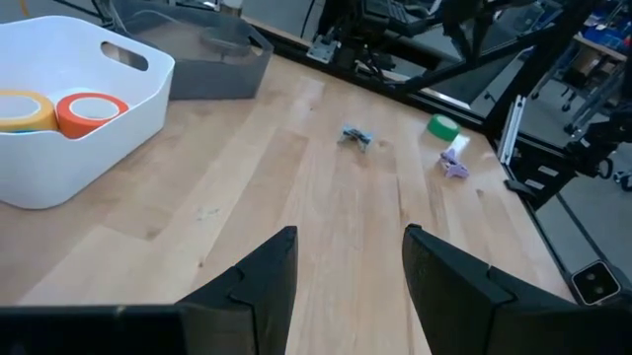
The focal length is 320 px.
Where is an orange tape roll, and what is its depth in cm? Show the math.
Location: (86, 108)
Endpoints: (59, 124), (112, 95)
Size in the image = sqrt((112 - 59)^2 + (124 - 95)^2) = 60 px
Real size: about 6.0 cm
Depth = focal length * real size / size in the image = 320 * 6.0 / 60 = 32.0 cm
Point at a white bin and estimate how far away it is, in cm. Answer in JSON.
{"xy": [55, 64], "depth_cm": 34.7}
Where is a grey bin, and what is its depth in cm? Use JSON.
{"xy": [220, 50], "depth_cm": 57.8}
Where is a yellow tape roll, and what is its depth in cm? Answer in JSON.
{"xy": [27, 109], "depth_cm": 29.0}
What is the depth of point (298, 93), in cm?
56.9
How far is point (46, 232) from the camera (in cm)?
24.2
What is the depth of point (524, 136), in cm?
73.5
